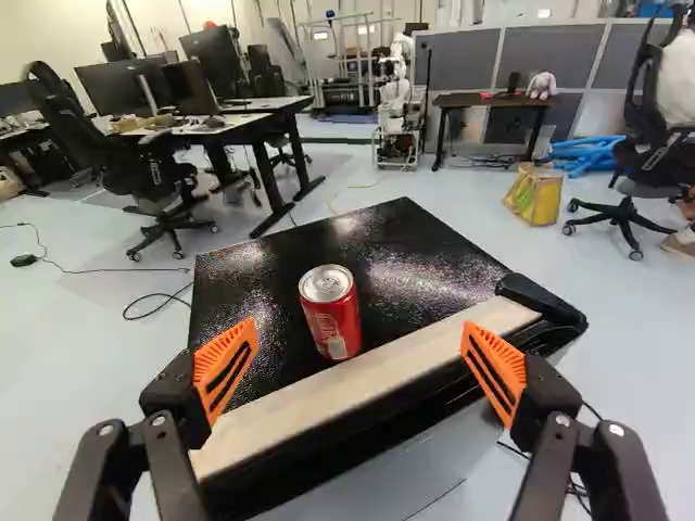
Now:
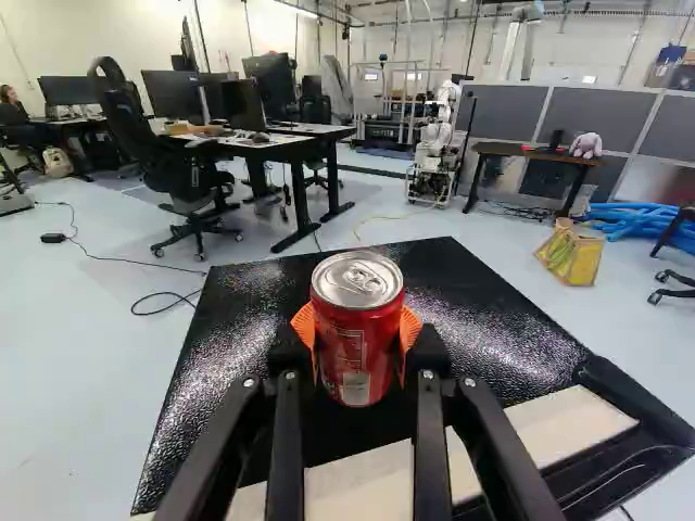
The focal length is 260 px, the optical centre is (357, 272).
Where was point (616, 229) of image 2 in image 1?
[576, 166]
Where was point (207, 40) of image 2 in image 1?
[137, 20]
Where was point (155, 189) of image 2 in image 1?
[116, 192]
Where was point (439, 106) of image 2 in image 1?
[394, 63]
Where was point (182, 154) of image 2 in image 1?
[138, 151]
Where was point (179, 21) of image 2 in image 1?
[102, 6]
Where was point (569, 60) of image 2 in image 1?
out of view
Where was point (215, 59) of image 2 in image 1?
[149, 39]
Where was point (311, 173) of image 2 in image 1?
[275, 151]
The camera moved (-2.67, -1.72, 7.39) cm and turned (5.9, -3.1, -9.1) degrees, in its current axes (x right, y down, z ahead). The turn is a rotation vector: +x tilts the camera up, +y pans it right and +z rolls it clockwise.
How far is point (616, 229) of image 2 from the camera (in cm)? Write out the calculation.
Same point in image 1: (576, 166)
Lens distortion: small
Without the rotation = (576, 166) rotated by (-5.9, 3.1, 9.1) degrees = (607, 229)
Parallax in x = 607 - 616 = -9 px, too small to triangulate
Estimated depth ≈ 232.9 cm
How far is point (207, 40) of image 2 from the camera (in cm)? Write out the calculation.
Same point in image 1: (137, 20)
Lens distortion: too large to triangulate
Estimated depth ≈ 460.7 cm
